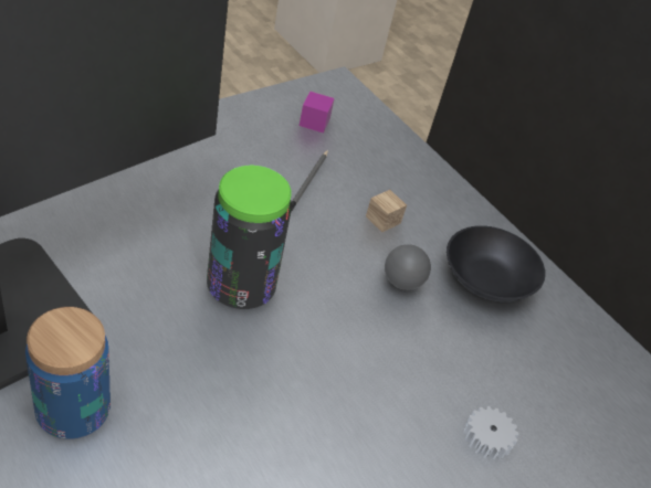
How much extra depth does the bowl at pixel x=495, y=264 have over the jar at pixel x=248, y=236? Roughly is fine. ~20cm
How much extra depth does point x=421, y=194 have over point x=594, y=362? Roughly is fine. ~15cm
How much extra depth does point x=566, y=43 have over point x=48, y=127? Roughly is fine. ~51cm
How much extra depth does the block at pixel x=316, y=112 have over the ball at pixel x=407, y=267? Roughly is fine. ~19cm
